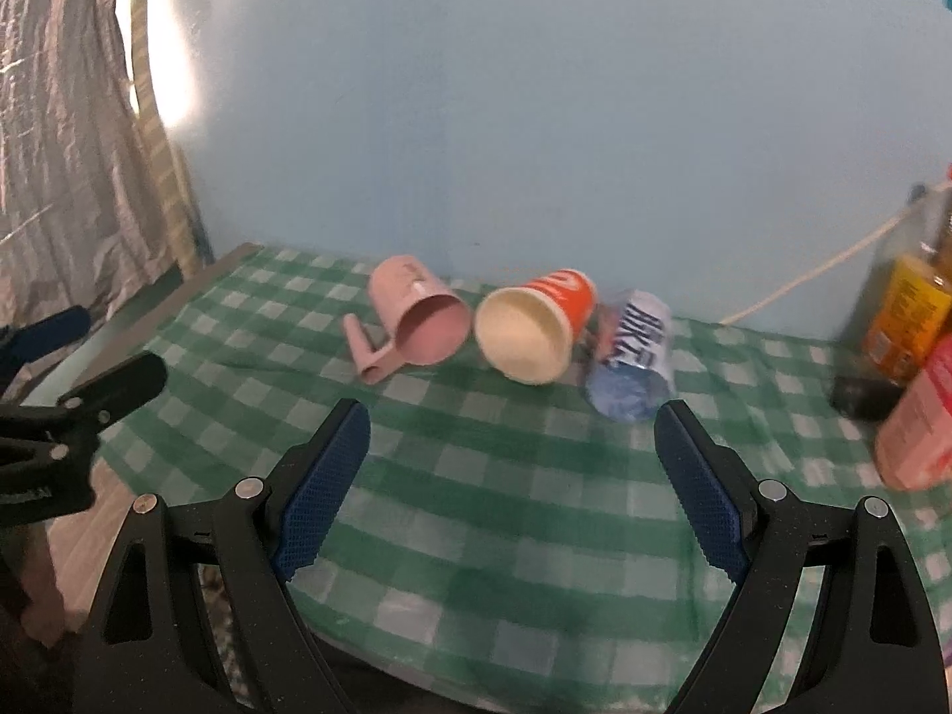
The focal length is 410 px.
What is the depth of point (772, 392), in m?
0.34
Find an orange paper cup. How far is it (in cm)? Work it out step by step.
Pixel: (528, 330)
Opposite edges: (485, 298), (578, 339)
Apparent size = sqrt((578 - 485)**2 + (339 - 298)**2) = 102 px
Physical size ~ 8.5 cm
Depth = focal length * physical size / apparent size = 410 * 8.5 / 102 = 34.2 cm
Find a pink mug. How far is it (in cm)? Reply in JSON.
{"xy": [424, 318], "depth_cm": 37.4}
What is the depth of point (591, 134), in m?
0.37
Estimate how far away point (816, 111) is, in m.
0.29
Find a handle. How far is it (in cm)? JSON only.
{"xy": [373, 363], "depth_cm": 33.2}
